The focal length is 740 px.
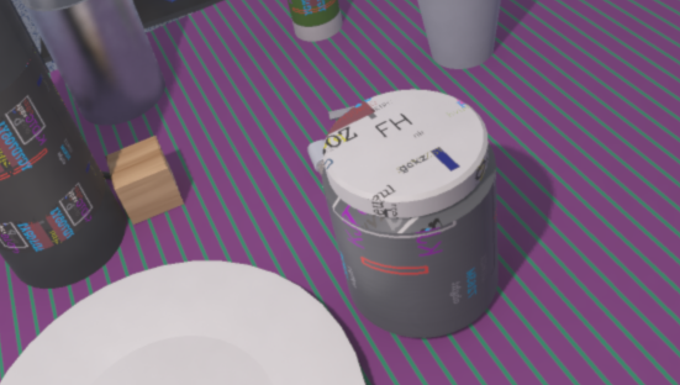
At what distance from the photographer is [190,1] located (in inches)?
70.29

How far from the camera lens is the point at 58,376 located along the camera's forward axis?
435 mm

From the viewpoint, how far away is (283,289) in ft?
1.471

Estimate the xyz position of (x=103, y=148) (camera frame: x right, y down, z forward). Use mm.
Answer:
(-195, -36, 597)

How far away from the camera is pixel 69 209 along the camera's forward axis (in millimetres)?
464

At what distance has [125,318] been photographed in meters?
0.457

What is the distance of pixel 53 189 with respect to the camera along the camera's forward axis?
1.472 ft

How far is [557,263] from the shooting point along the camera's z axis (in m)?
0.451

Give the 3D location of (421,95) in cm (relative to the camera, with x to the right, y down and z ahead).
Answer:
(4.2, -5.1, 39.5)

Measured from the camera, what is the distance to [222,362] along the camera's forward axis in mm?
433

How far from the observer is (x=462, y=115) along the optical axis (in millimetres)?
379
